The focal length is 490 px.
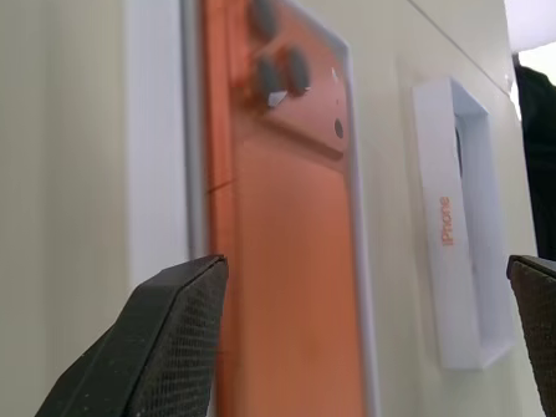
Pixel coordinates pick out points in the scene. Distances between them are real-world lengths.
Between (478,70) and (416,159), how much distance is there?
0.244 meters

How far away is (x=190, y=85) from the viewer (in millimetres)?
126

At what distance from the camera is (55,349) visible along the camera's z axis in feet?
0.374

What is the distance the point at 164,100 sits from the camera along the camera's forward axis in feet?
0.425

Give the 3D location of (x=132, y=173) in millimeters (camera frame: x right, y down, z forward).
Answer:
(-39, -9, 137)

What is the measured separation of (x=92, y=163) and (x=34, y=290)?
0.035m

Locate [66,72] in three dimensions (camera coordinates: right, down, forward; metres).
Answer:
(-0.052, -0.034, 0.128)

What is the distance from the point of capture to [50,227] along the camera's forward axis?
4.66 inches

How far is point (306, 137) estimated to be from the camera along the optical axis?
0.162 metres

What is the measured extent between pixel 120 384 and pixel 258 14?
113 millimetres

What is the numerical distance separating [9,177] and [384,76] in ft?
0.762

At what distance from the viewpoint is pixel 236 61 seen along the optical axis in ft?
0.439

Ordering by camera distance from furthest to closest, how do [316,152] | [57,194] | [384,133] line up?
[384,133] > [316,152] > [57,194]

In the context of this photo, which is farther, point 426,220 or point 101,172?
point 426,220

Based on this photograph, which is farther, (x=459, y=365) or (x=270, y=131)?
(x=459, y=365)

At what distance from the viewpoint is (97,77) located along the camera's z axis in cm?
13.5

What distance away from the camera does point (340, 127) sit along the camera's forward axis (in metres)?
0.185

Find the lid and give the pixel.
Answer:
[464,227]
